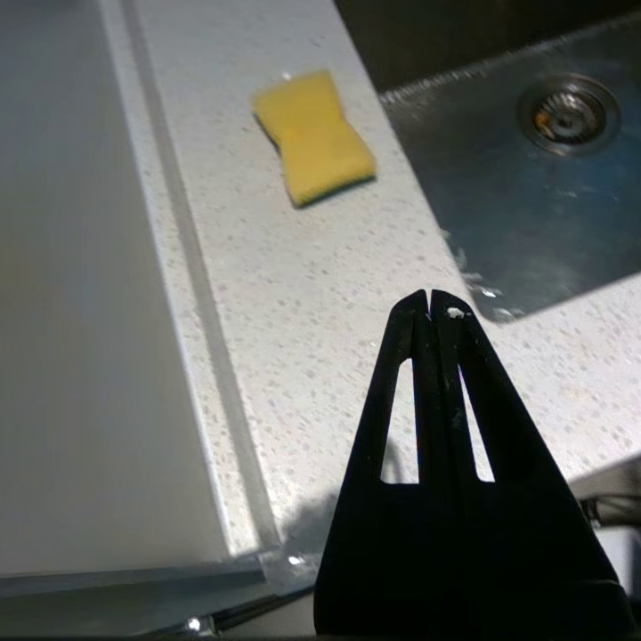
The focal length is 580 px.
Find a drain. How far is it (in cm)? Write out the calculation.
Position in the image: (566, 105)
Opposite edges: (518, 114), (619, 114)
Apparent span = 619 − 518 = 101 px
True span ≈ 11.7 cm
Distance from the camera = focal length × true span ÷ apparent span = 580 × 11.7 ÷ 101 = 67.2 cm
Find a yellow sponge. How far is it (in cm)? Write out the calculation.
Position in the image: (325, 154)
Opposite edges: (279, 150), (347, 121)
Apparent span = √((347 − 279)² + (150 − 121)²) = 74 px
True span ≈ 5.0 cm
Distance from the camera = focal length × true span ÷ apparent span = 580 × 5.0 ÷ 74 = 39.2 cm
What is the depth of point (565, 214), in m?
0.64
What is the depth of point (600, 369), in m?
0.34
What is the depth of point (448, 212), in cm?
65.5
